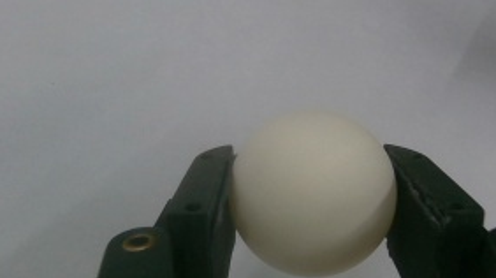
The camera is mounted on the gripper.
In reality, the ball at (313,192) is 3.3 centimeters wide.
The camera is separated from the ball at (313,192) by 7.0 centimeters.
